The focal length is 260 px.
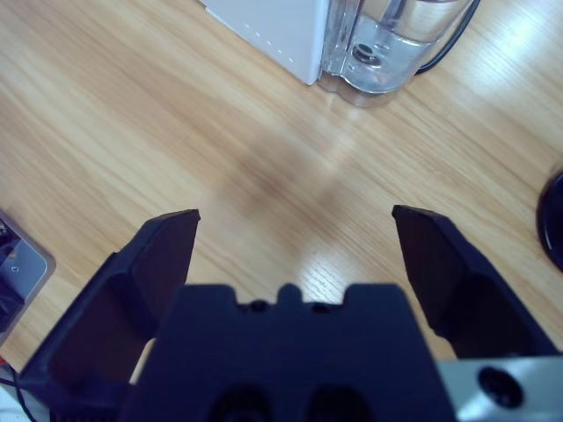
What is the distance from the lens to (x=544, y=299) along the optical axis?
23.1 centimetres

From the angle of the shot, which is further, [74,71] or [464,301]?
[74,71]

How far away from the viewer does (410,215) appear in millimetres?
105

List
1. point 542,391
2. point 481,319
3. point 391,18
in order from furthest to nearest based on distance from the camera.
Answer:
point 391,18, point 481,319, point 542,391

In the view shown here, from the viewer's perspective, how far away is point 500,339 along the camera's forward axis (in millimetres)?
66

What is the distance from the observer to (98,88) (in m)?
0.240

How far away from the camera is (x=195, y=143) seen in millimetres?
238

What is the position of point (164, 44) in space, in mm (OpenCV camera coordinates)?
(-115, -166, 240)

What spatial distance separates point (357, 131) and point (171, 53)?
0.612ft

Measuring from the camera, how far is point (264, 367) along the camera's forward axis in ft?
0.143

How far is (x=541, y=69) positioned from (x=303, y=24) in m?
0.239

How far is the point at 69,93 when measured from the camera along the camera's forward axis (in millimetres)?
240

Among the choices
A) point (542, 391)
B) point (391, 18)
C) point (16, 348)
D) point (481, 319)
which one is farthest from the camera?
point (16, 348)

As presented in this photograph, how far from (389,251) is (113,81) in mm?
297

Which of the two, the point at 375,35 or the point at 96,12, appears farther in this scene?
the point at 96,12

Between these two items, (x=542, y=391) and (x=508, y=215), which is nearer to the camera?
(x=542, y=391)

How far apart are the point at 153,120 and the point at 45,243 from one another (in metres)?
0.150

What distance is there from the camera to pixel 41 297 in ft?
0.767

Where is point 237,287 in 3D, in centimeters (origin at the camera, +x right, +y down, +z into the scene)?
(-4.6, 5.7, 23.4)

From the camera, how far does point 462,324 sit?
7.8 cm

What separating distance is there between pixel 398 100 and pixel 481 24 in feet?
0.368

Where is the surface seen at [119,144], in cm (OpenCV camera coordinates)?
(-15.5, -7.2, 23.8)

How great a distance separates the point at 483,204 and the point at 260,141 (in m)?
0.209
